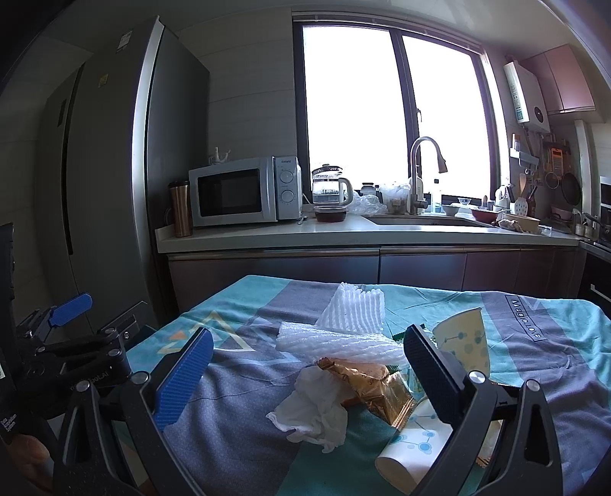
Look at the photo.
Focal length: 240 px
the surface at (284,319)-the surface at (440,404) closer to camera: surface at (440,404)
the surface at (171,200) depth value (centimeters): 72.1
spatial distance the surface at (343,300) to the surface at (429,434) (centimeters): 15.4
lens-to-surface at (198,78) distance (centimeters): 84.3
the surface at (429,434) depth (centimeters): 12.3
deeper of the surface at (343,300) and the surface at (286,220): surface at (286,220)
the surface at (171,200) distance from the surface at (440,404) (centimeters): 89.5
